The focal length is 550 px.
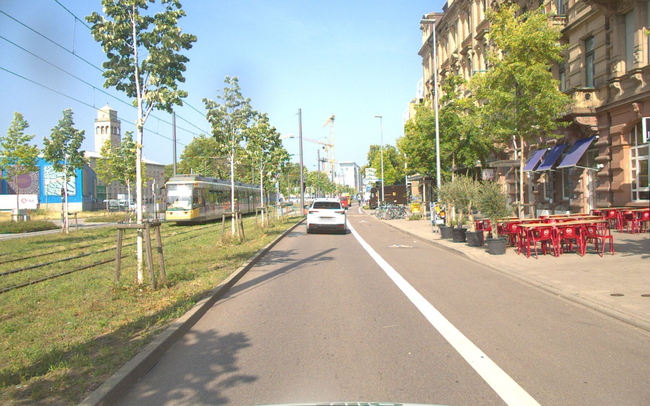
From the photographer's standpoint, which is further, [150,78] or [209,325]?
[150,78]

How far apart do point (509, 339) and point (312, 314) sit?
259cm

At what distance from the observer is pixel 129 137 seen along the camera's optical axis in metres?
38.3

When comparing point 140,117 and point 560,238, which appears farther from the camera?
point 560,238

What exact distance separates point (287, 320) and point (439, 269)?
240 inches

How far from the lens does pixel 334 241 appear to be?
66.8 feet

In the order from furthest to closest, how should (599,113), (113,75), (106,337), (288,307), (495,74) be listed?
(599,113), (495,74), (113,75), (288,307), (106,337)

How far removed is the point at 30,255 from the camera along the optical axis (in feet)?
57.8

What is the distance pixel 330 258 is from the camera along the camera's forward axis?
1455 centimetres

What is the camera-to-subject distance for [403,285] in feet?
32.5

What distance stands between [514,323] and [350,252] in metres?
9.39

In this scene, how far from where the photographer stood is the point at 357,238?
22854 mm

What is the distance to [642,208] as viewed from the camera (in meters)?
19.7

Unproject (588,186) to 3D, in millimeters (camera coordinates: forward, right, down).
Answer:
(24093, 11364, -531)

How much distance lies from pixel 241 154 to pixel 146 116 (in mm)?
10172

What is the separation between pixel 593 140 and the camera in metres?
22.8

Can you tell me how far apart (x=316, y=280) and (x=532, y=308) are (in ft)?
13.5

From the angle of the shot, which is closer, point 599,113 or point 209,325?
point 209,325

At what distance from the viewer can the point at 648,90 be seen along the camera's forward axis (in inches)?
748

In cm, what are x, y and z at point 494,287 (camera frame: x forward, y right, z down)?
(988, 297, 151)

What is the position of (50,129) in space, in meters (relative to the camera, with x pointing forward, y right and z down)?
(27.66, -14.16, -3.40)

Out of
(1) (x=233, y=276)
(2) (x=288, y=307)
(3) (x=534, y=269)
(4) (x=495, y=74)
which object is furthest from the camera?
(4) (x=495, y=74)

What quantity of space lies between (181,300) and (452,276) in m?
5.73
